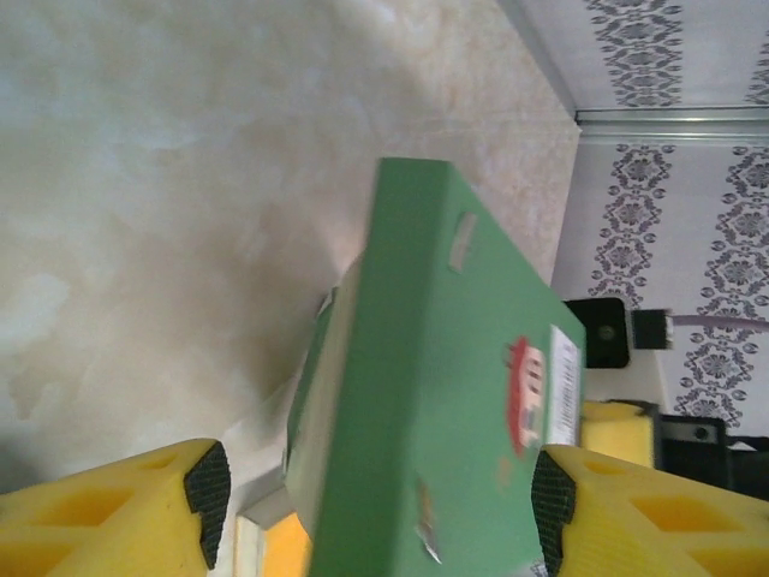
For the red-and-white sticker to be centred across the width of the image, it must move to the left.
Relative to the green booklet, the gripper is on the left.
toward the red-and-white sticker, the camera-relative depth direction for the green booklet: farther
